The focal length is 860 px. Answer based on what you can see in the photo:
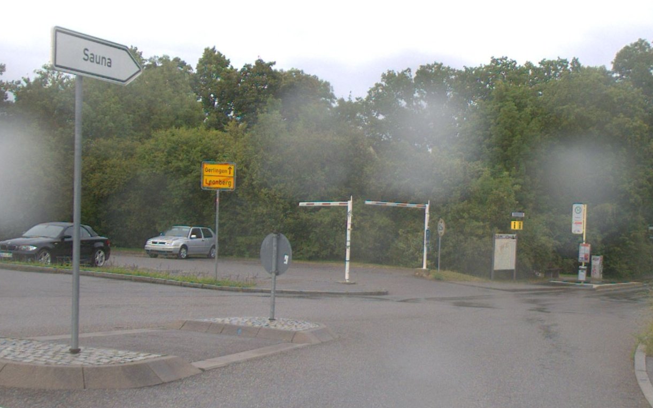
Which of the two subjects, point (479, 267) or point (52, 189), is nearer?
point (479, 267)

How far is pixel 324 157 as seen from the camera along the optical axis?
43.3m

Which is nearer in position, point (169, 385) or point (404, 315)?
point (169, 385)

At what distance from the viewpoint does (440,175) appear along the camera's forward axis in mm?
40696

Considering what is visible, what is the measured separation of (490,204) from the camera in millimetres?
40554

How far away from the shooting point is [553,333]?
14236mm

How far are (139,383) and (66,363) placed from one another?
64 cm

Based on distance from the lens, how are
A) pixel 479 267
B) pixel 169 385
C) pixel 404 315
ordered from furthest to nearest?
pixel 479 267 > pixel 404 315 > pixel 169 385

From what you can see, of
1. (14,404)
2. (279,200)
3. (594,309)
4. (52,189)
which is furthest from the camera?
(52,189)

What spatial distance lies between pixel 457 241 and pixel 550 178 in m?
29.5

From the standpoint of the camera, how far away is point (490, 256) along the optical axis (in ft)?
128

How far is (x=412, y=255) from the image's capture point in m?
39.3

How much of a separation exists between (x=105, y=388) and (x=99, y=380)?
0.23m

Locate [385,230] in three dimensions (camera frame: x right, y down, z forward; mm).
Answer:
(2786, 1175, 40944)

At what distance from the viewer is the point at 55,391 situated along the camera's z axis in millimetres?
6584

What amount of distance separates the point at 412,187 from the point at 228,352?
32.0 m

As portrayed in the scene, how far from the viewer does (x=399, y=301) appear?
19931 mm

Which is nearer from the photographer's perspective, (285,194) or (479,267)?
(479,267)

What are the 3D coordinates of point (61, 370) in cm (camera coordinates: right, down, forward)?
(-215, 128, 706)

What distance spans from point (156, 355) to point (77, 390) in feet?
3.64

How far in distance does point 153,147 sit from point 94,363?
37016 millimetres

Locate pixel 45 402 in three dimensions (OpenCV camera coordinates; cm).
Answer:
(-206, 139, 638)

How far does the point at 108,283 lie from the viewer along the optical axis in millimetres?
19473
